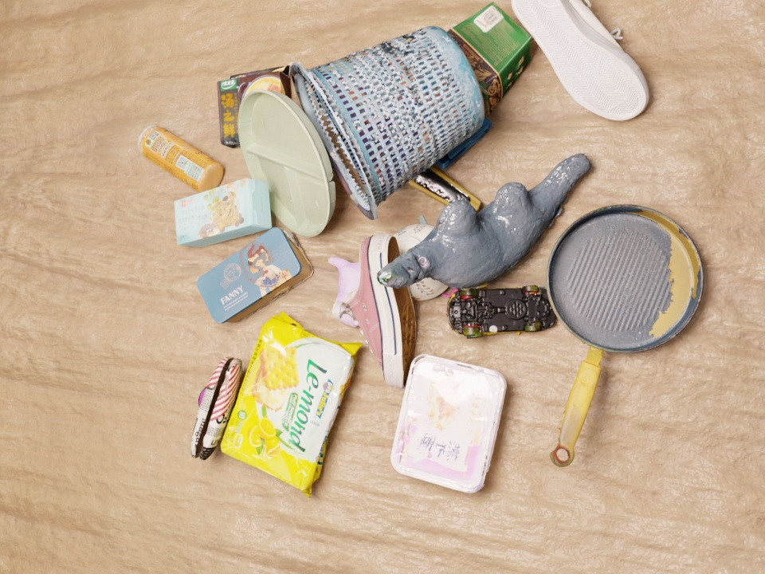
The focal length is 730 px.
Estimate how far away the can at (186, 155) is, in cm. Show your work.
Edge pixels: (140, 134), (219, 184)
Physical span ≈ 15.5 cm
Span in the image = √((219 − 140)² + (184 − 134)²) = 93 px
Depth = focal length × physical span / span in the image = 730 × 15.5 / 93 = 121.7 cm
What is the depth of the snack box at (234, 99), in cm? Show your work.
Edge pixels: (237, 74), (237, 147)
Physical span ≈ 11.8 cm
Span in the image = 147 − 74 = 73 px
Depth = focal length × physical span / span in the image = 730 × 11.8 / 73 = 118.0 cm
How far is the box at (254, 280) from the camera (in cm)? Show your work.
Edge pixels: (206, 307), (300, 244)
Physical span ≈ 17.7 cm
Span in the image = √((300 − 206)² + (307 − 244)²) = 113 px
Depth = focal length × physical span / span in the image = 730 × 17.7 / 113 = 114.3 cm
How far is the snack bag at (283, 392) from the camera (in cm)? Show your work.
Edge pixels: (314, 335), (265, 472)
Physical span ≈ 22.2 cm
Span in the image = √((314 − 265)² + (472 − 335)²) = 145 px
Depth = focal length × physical span / span in the image = 730 × 22.2 / 145 = 111.8 cm
